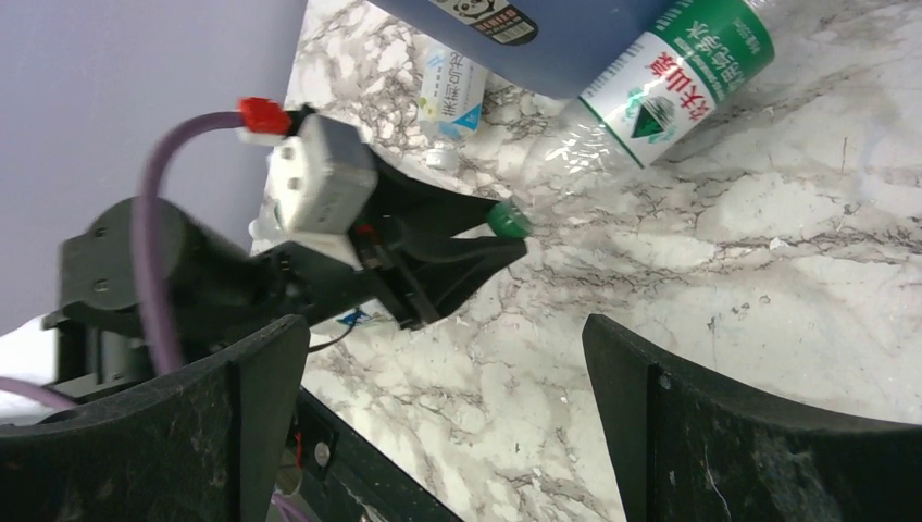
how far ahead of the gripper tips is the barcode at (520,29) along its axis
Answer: Roughly 19.3 centimeters.
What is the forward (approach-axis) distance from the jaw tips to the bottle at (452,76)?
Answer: Roughly 33.6 centimeters.
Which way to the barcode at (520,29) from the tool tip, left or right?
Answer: Right.
